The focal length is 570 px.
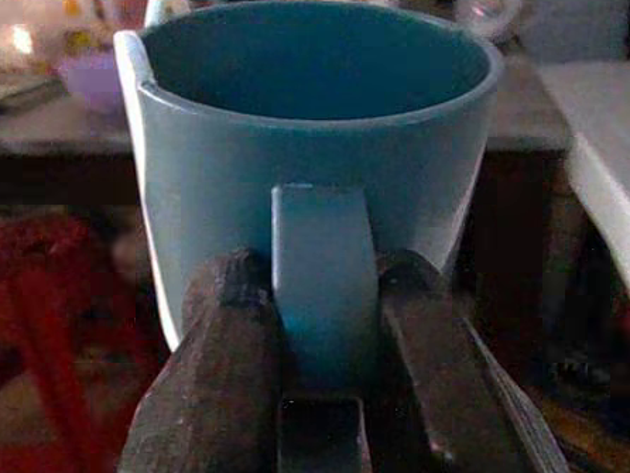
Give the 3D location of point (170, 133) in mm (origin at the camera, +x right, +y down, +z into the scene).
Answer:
(-24, -17, 93)

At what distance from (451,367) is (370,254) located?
0.021 meters

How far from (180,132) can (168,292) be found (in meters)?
0.042

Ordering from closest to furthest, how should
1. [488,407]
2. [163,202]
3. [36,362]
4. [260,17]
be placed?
[488,407] → [163,202] → [260,17] → [36,362]

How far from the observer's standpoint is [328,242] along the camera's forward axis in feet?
0.266

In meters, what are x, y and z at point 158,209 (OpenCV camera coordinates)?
(-0.030, -0.005, 0.109)

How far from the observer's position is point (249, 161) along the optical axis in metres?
0.088

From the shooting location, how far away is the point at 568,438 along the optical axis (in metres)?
0.820

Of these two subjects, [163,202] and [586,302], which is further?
[586,302]

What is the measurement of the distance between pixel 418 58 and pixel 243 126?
0.073 metres

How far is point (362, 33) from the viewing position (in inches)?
5.79

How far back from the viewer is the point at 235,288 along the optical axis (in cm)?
7.9

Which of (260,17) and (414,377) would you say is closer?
(414,377)

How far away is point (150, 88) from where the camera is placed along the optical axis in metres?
0.096

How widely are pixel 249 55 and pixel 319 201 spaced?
82 millimetres

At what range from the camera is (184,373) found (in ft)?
0.209

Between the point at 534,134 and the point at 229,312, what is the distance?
1.477 feet

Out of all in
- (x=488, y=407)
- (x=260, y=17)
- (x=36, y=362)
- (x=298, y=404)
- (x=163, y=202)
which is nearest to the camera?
(x=488, y=407)

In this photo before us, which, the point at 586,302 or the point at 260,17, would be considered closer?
the point at 260,17

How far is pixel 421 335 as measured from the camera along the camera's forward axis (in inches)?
2.80

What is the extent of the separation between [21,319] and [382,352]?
2.881 feet

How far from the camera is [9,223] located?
95.2 centimetres

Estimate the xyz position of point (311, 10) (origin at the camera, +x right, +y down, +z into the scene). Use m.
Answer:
(-0.001, -0.057, 0.146)
